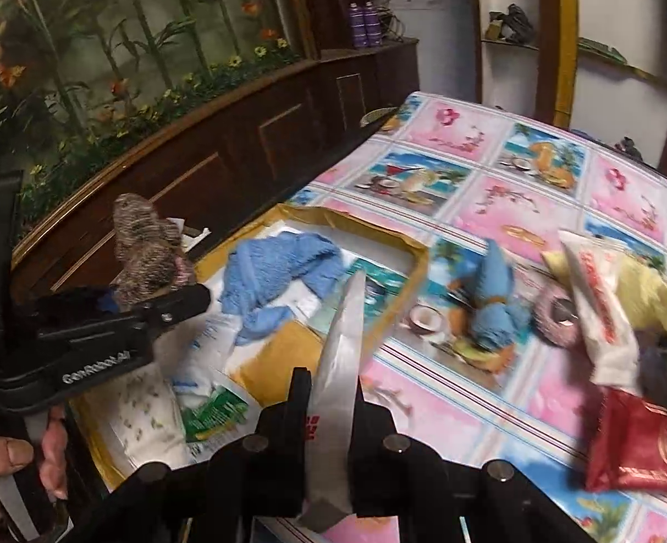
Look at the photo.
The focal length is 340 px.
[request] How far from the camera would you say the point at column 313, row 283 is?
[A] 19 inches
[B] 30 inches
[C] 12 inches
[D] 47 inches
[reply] [C]
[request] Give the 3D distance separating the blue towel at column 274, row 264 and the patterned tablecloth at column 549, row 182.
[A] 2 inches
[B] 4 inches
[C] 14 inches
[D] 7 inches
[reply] [C]
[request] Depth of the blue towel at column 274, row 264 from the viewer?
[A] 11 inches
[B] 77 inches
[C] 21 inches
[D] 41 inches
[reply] [A]
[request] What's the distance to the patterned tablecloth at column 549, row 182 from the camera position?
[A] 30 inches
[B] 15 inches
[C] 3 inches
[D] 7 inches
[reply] [B]
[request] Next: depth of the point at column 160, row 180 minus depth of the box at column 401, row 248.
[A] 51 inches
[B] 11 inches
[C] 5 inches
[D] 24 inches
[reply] [D]
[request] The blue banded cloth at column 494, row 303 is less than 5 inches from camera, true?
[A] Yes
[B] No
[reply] [B]
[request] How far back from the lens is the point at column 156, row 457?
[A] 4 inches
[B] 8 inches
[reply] [B]
